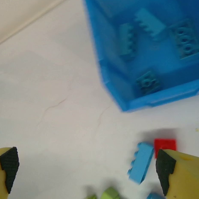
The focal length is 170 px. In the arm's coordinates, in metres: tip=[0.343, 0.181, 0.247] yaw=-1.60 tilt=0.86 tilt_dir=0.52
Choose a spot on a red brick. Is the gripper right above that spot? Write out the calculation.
Red brick: pixel (165, 145)
Going straight down, the gripper lands at: (155, 144)
Gap right in the image ≈ 0.013 m
Gap up in the image ≈ -0.002 m
Image right, in the arm's axes = (cos(yaw), sin(yaw)) = (cos(-1.60), sin(-1.60)) = (-0.029, -1.000)
Image up, in the arm's axes = (-sin(yaw), cos(yaw)) = (1.000, -0.029)
Move = gap right × image right + gap up × image up = 0.013 × (-0.029, -1.000) + (-0.002) × (1.000, -0.029) = (-0.002, -0.013) m
Goal = tip + move = (0.343, 0.181) + (-0.002, -0.013) = (0.341, 0.168) m
Length of the move = √((-0.002)² + (-0.013)²) = 0.013 m
Lined up (within 0.02 m)? 0.013 < 0.02, so yes
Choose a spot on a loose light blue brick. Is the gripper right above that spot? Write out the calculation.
Loose light blue brick: pixel (141, 161)
Going straight down, the gripper lands at: (155, 144)
Gap right in the image ≈ -0.022 m
Gap up in the image ≈ -0.027 m
Image right, in the arm's axes = (cos(yaw), sin(yaw)) = (cos(-1.60), sin(-1.60)) = (-0.029, -1.000)
Image up, in the arm's axes = (-sin(yaw), cos(yaw)) = (1.000, -0.029)
Move = gap right × image right + gap up × image up = -0.022 × (-0.029, -1.000) + (-0.027) × (1.000, -0.029) = (-0.026, 0.023) m
Goal = tip + move = (0.343, 0.181) + (-0.026, 0.023) = (0.317, 0.204) m
Length of the move = √((-0.026)² + 0.023²) = 0.035 m
Lined up (within 0.02 m)? 0.035 ≥ 0.02, so no
